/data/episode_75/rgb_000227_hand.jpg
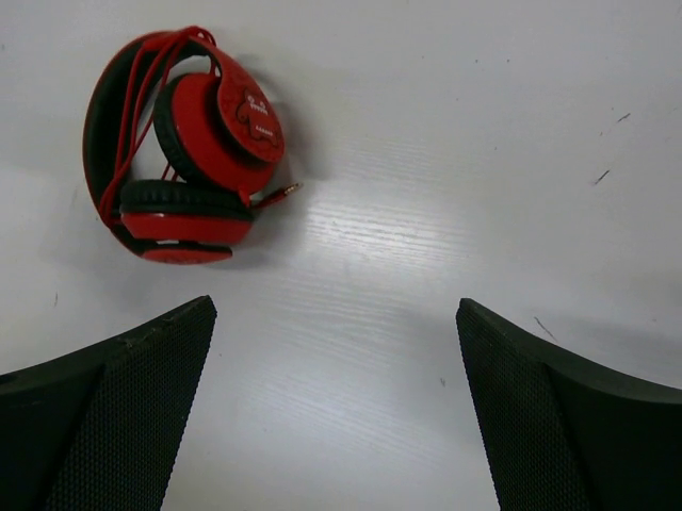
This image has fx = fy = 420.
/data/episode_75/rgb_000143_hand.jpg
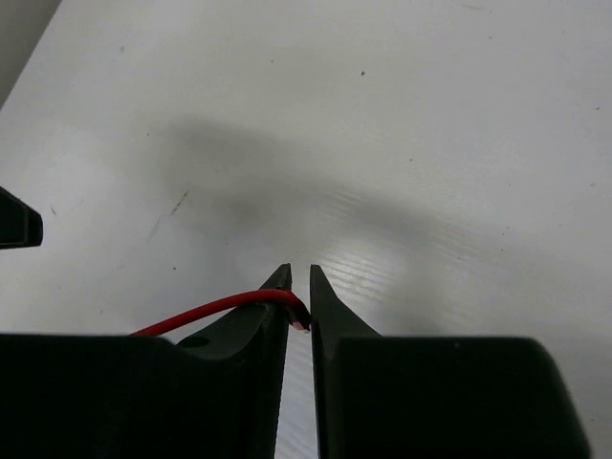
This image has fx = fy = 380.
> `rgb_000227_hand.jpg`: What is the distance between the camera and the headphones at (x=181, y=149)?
The depth is 0.252 meters.
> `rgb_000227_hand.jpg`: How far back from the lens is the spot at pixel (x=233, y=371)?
The camera is 0.330 meters from the spot at pixel (x=233, y=371).
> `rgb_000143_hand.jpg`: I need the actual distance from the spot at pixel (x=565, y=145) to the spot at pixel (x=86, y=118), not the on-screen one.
Straight line: 0.395 meters.
